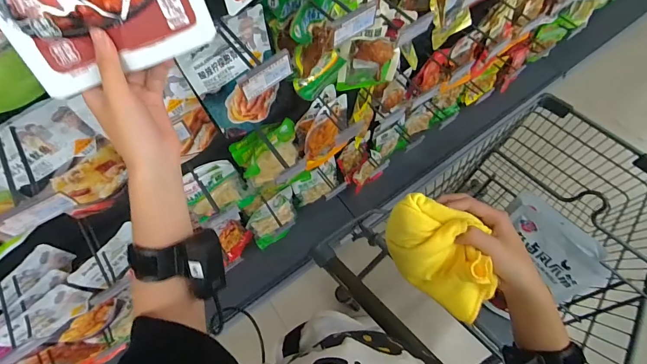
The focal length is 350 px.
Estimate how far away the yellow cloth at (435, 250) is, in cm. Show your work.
Edges: (390, 212), (495, 292)
True span ≈ 14.9 cm
Span in pixels = sqrt((495 - 390)^2 + (292 - 212)^2) = 132 px
Depth = focal length * true span / span in pixels = 350 * 14.9 / 132 = 39.5 cm
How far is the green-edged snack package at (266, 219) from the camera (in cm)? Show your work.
Edges: (246, 227), (292, 193)
True span ≈ 19.1 cm
Span in pixels = sqrt((292 - 246)^2 + (227 - 193)^2) = 57 px
Depth = focal length * true span / span in pixels = 350 * 19.1 / 57 = 117.3 cm
